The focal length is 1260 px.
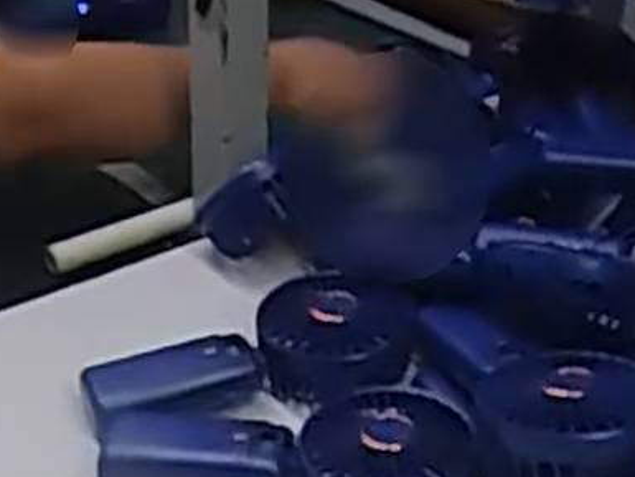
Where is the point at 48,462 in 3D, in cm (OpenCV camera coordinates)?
(-13.5, 11.3, 65.0)

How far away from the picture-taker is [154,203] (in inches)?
37.67

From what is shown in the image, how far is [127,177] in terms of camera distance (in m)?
0.952

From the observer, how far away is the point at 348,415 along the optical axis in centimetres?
64.1

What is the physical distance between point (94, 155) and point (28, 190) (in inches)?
2.58

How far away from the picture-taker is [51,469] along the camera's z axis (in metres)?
0.645

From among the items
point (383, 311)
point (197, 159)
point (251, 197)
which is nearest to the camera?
point (383, 311)

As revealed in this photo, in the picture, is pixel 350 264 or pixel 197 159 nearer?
pixel 350 264

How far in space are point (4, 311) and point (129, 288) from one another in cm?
8.1

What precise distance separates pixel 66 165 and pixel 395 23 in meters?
0.621

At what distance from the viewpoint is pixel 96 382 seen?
0.684 metres

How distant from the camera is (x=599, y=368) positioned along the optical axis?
0.597 m

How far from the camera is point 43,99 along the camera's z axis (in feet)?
2.890

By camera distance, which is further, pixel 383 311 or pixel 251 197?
pixel 251 197

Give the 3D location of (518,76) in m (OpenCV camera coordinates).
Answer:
(0.180, -0.145, 1.113)

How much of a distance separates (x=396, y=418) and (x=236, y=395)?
4.24 inches

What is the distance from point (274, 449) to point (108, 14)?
2.748 feet

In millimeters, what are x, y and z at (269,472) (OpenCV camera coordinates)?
(-23, 115, 627)

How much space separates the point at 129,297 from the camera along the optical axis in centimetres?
80.9

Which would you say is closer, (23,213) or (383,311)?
(383,311)

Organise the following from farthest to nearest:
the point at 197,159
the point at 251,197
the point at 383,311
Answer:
the point at 197,159, the point at 251,197, the point at 383,311

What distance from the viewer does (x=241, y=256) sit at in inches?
33.14

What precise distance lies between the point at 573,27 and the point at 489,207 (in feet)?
0.996
